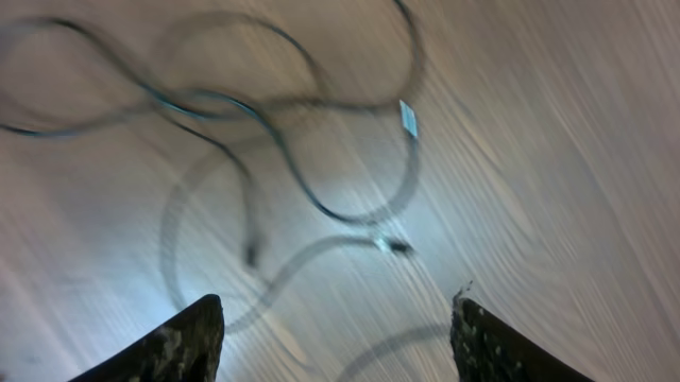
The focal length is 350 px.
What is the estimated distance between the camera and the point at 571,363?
401mm

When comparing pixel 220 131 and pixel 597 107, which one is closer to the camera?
pixel 220 131

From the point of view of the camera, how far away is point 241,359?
36.7 cm

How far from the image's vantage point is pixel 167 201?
344 millimetres

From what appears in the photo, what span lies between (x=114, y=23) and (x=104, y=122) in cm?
9.4

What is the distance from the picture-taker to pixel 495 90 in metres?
0.361

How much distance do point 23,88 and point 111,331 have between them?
9.92 inches

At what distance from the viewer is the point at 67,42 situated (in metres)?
0.322

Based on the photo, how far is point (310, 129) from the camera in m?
0.349

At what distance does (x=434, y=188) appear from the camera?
366 millimetres

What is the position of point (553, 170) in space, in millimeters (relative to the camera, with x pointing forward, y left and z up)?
(375, -232, 23)

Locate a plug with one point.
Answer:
[397,246]

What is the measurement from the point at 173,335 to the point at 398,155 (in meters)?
0.313

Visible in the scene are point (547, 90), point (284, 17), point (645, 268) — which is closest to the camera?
point (284, 17)

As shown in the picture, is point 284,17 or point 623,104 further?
point 623,104

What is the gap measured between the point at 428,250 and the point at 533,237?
0.121 metres

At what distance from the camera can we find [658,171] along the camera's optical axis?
0.386 m

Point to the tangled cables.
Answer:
[320, 202]

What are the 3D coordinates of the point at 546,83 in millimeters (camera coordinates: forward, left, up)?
(364, -219, 116)
